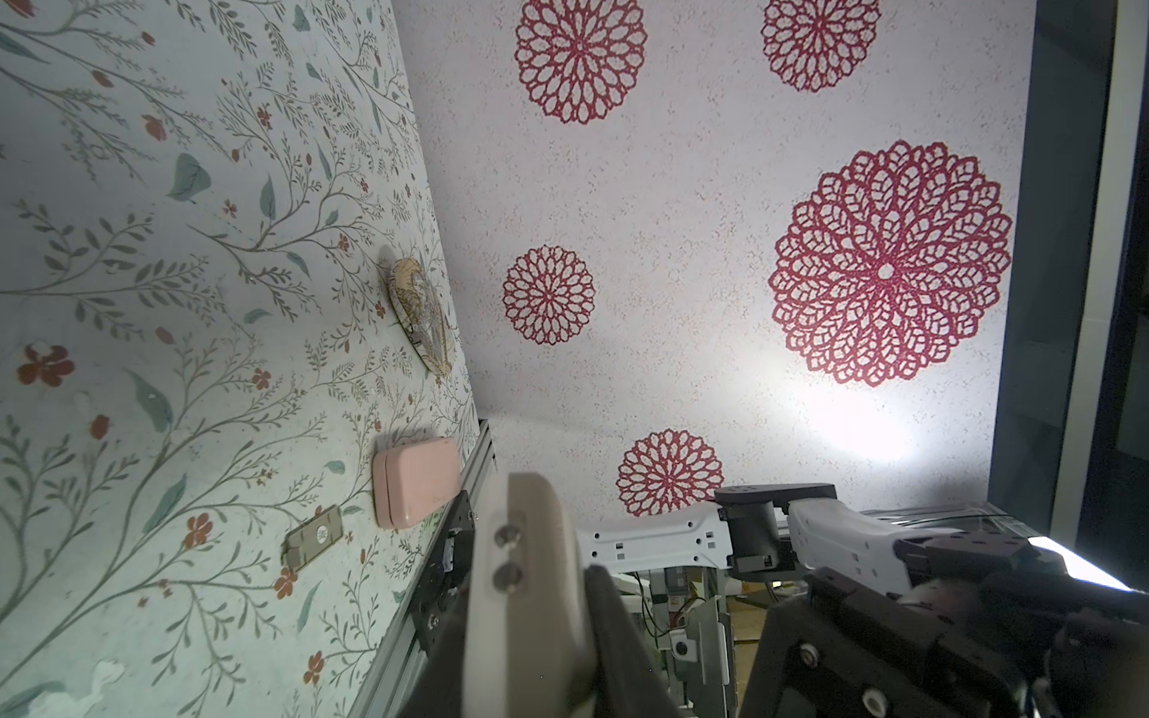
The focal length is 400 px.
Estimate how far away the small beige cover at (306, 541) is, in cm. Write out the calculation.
Actual size ≈ 5.3 cm
Edge pixels: (283, 559), (341, 517)
Size in pixels = sqrt((341 - 283)^2 + (559 - 517)^2) = 72 px
Distance = focal length * actual size / size in pixels = 400 * 5.3 / 72 = 29.4 cm
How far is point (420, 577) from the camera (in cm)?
43.6
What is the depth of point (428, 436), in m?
0.509
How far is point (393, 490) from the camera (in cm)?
36.5
